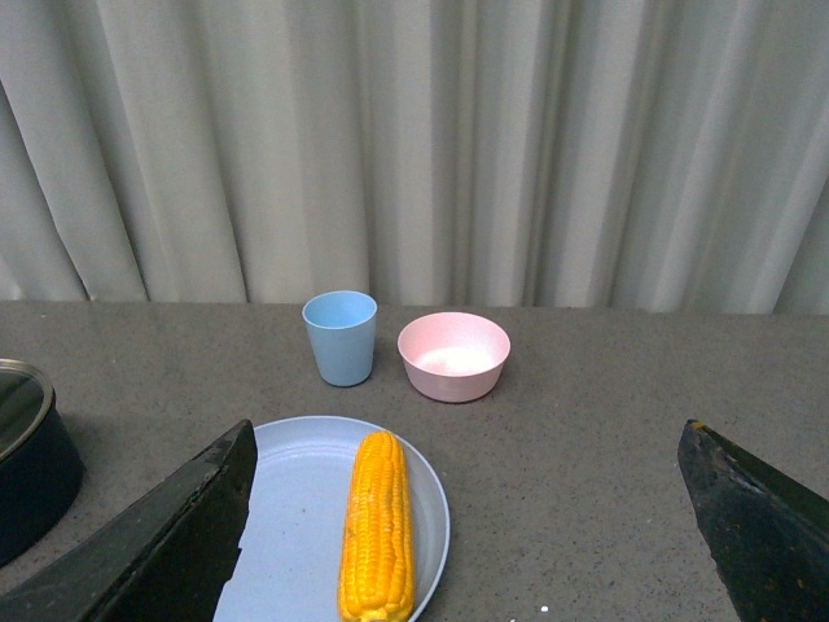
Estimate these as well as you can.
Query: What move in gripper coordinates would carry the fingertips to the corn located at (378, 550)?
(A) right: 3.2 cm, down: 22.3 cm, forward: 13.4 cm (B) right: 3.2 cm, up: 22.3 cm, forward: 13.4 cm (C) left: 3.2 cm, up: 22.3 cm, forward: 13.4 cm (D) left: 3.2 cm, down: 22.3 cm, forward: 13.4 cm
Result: (D)
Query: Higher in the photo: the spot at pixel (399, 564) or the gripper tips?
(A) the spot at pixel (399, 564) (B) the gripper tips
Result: (B)
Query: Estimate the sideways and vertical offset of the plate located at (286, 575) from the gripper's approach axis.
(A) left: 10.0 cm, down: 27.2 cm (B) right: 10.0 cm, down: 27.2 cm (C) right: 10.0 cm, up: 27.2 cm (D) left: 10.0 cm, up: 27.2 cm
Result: (A)
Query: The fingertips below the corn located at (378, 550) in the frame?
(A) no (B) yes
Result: (A)
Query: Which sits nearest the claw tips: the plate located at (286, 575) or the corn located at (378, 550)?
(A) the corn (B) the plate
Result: (A)
